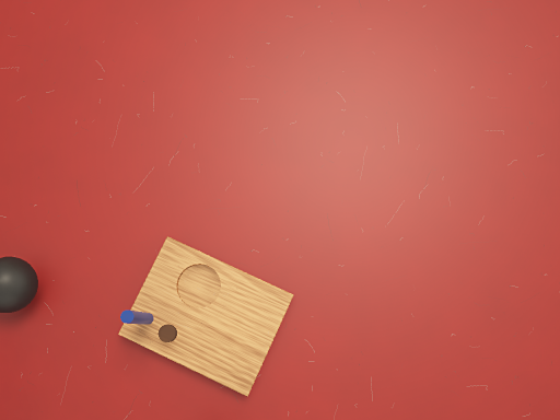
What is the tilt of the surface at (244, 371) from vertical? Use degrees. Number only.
90

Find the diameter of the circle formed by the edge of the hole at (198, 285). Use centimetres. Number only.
3

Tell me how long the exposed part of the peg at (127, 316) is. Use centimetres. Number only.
6

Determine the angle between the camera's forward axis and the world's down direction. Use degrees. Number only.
11

